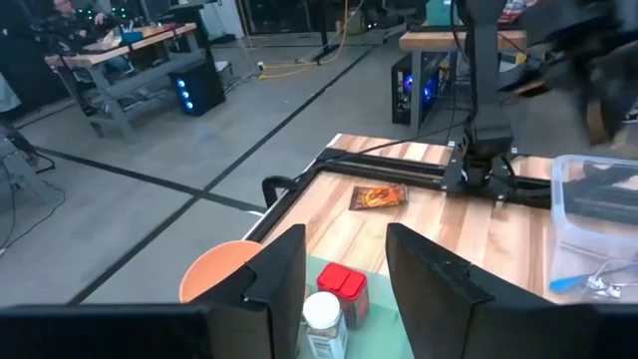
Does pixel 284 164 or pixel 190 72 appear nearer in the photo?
pixel 284 164

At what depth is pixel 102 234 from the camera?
220.7 cm

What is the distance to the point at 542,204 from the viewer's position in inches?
24.59

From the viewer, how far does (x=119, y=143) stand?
11.210ft

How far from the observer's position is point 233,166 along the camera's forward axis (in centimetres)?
270.3

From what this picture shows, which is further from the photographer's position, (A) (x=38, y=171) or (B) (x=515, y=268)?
(A) (x=38, y=171)

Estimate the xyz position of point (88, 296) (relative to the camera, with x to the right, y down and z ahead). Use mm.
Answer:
(-1294, 634, 1776)

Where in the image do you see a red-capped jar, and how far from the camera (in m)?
(342,289), 0.445 m

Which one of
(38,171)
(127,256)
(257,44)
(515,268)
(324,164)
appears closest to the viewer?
(515,268)

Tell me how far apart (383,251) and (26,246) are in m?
2.718

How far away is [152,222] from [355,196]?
1973 mm

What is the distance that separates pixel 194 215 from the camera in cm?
223.0

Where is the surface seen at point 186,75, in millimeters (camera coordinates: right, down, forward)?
(-1454, -1164, 3486)

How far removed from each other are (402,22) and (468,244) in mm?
5308

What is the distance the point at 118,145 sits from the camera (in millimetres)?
3374

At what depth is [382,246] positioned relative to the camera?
2.001ft

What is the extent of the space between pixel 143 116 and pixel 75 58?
1.041 metres

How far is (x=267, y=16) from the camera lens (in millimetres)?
5540

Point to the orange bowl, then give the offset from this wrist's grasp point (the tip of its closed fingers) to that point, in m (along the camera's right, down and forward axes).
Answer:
[216,264], offset (-0.189, 0.122, 0.445)
